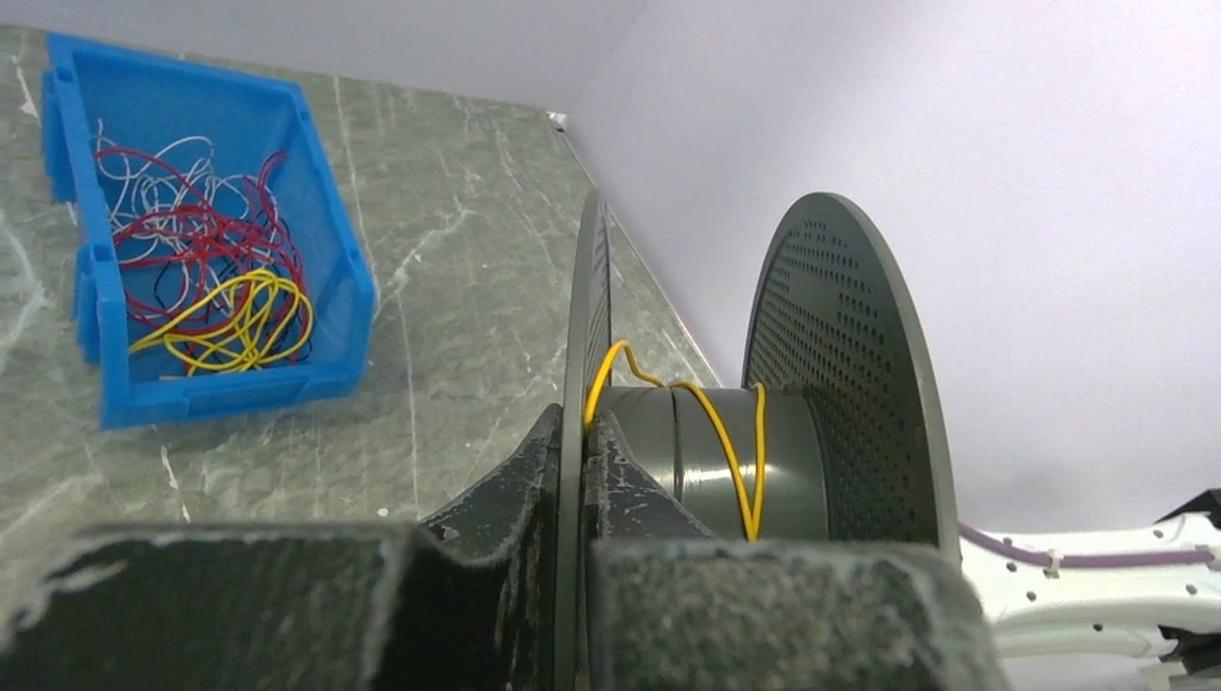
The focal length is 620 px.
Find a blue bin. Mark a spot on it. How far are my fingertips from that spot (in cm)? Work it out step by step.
Where the fingertips would meet: pixel (583, 422), depth ≈ 14.9 cm
Blue bin: pixel (163, 100), depth ≈ 43.9 cm
Ahead = object depth - fingertip depth = 43.9 - 14.9 = 29.0 cm
Right of the fingertips ≈ -31.2 cm
Down from the fingertips ≈ -19.6 cm
Distance = sqrt(ahead^2 + right^2 + down^2) = sqrt(29.0^2 + (-31.2)^2 + (-19.6)^2) = 46.9 cm
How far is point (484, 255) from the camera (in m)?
0.686
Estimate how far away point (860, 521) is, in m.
0.136
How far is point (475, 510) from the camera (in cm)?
8.6
